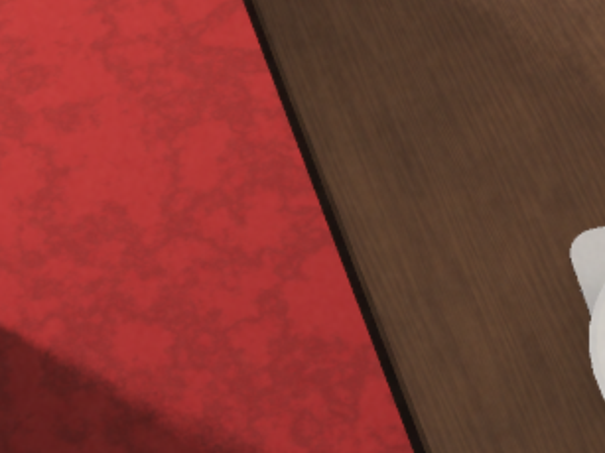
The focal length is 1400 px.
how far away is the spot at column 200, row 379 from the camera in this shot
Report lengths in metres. 1.34 meters, roughly.
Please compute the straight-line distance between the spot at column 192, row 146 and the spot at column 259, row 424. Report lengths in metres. About 0.36 meters, straight-line.
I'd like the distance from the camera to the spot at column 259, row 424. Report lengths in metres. I'd say 1.30 meters.
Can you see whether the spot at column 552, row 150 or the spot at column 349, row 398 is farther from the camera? The more distant is the spot at column 349, row 398.
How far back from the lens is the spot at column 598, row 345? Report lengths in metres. Depth: 0.53 meters.
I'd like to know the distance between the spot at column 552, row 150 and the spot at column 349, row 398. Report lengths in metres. ~0.71 meters
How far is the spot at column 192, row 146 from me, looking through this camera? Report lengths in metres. It's about 1.53 meters away.
